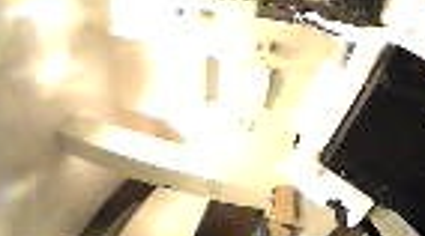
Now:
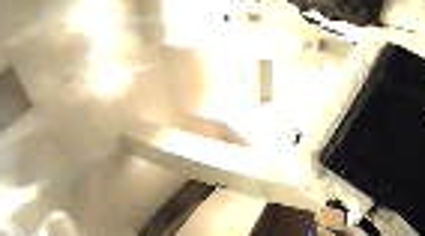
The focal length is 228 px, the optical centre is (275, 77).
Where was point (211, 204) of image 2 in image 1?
[154, 204]
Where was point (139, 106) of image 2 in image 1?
[77, 99]
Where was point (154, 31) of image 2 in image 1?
[101, 20]
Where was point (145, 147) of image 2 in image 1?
[82, 145]
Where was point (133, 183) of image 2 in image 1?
[68, 182]
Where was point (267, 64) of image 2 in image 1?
[214, 61]
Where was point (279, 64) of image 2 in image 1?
[228, 62]
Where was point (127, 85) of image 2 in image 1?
[66, 77]
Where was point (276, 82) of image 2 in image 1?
[223, 80]
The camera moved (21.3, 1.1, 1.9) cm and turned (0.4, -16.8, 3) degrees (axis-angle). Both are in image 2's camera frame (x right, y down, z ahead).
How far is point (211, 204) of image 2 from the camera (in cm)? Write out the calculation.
Same point in image 1: (154, 204)
Lens distortion: too large to triangulate
Estimated depth ≈ 367.0 cm
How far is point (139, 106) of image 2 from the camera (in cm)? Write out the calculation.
Same point in image 1: (77, 99)
Lens distortion: too large to triangulate
Estimated depth ≈ 320.1 cm
